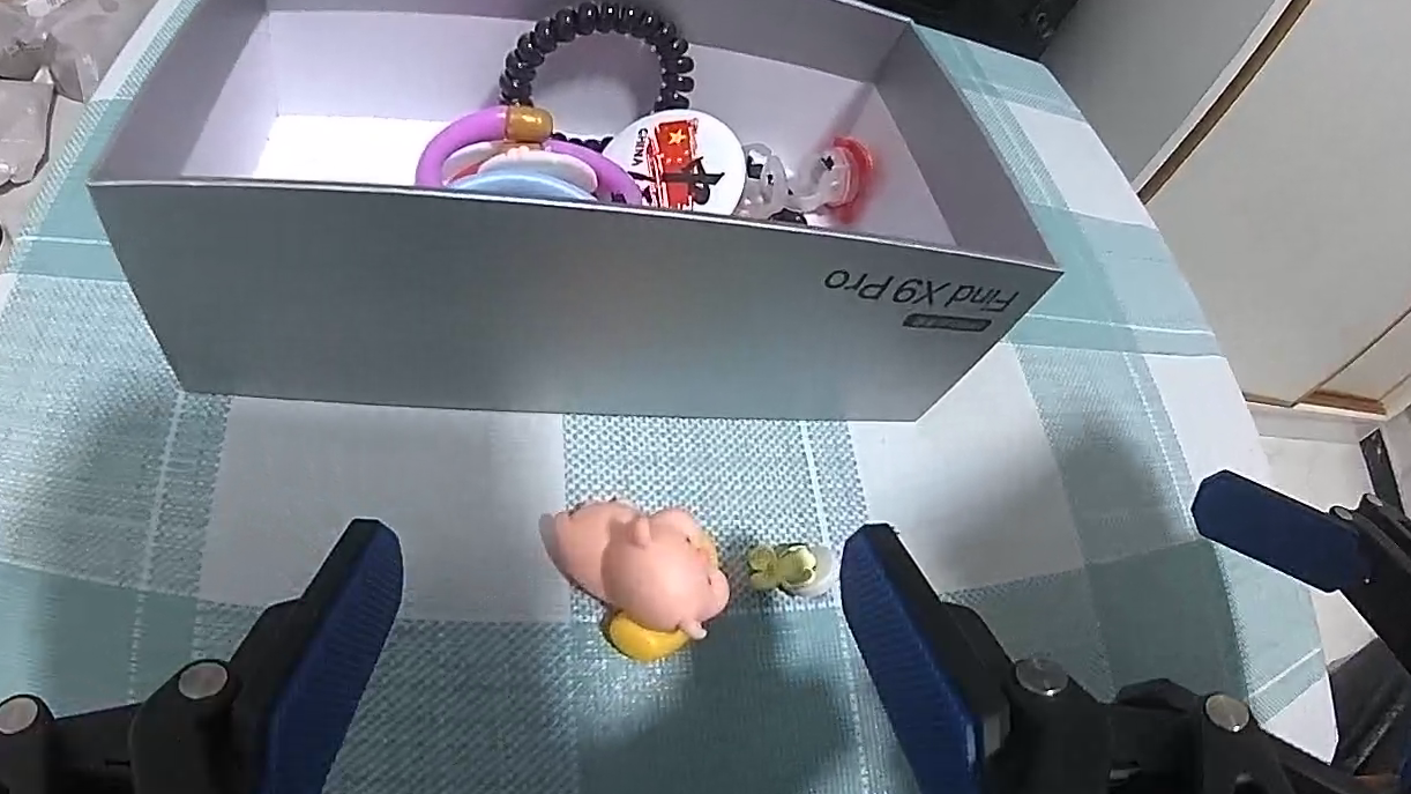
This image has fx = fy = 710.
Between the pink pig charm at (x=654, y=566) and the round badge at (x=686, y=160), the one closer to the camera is the pink pig charm.
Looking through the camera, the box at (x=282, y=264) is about 106 millimetres away.
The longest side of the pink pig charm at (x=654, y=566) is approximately 33 millimetres.
